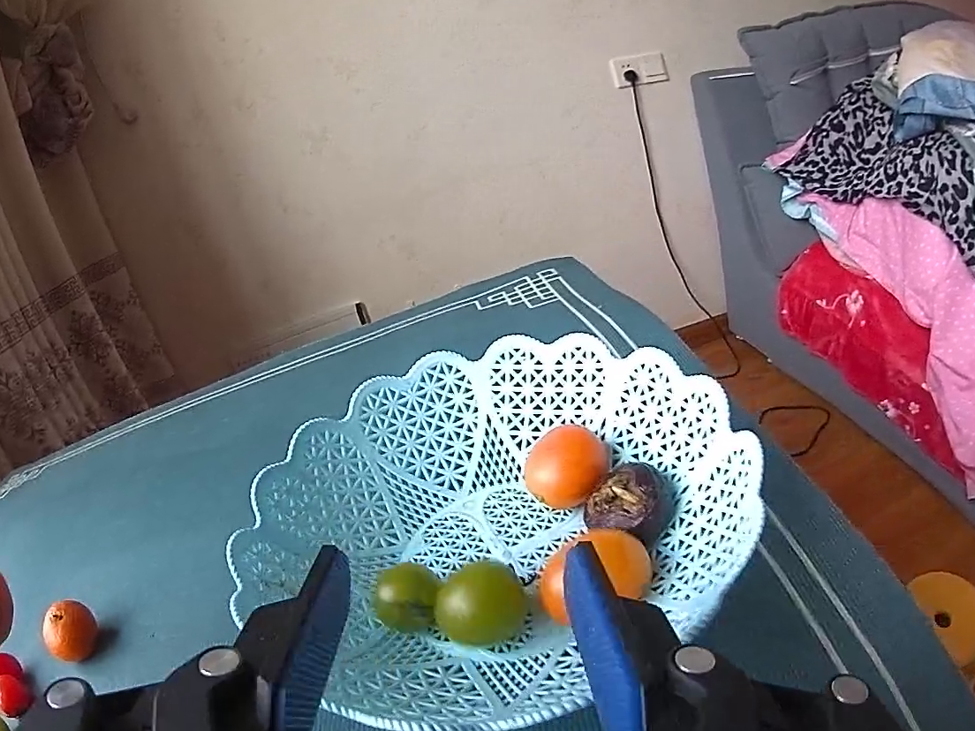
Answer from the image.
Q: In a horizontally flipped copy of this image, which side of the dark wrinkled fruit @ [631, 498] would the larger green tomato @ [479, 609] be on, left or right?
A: right
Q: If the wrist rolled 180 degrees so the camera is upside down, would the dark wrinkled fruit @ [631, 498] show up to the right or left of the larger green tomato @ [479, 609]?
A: left
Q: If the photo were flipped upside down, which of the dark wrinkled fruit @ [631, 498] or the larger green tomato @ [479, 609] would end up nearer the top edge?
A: the larger green tomato
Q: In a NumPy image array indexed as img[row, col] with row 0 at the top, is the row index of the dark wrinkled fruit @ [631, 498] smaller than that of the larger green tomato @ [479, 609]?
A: yes
